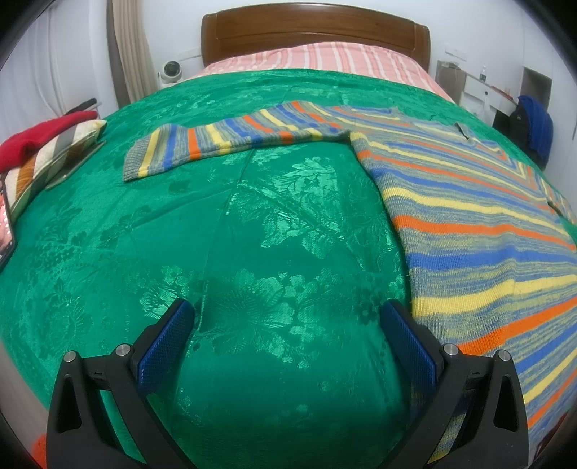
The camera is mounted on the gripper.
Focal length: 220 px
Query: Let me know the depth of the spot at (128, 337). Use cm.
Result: 8.3 centimeters
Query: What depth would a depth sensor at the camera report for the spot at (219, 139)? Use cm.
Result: 20.2 centimeters
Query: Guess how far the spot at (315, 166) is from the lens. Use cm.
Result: 17.3 centimeters
